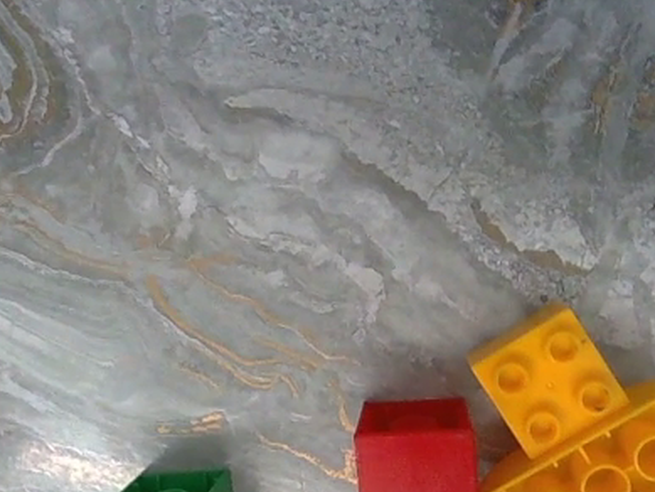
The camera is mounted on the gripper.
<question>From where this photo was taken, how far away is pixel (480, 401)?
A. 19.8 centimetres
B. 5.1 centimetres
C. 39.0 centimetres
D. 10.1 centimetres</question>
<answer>A.</answer>
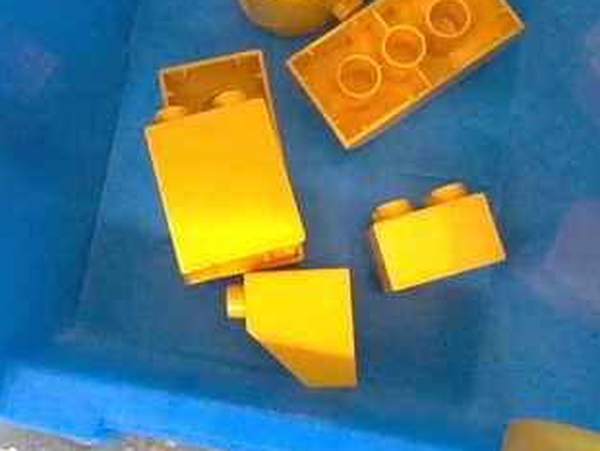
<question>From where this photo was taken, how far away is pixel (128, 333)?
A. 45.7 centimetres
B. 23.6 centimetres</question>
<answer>B.</answer>
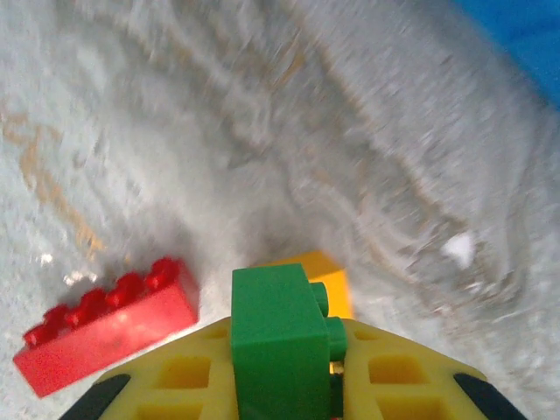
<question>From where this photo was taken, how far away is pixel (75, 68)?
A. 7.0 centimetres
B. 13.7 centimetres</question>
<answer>B.</answer>
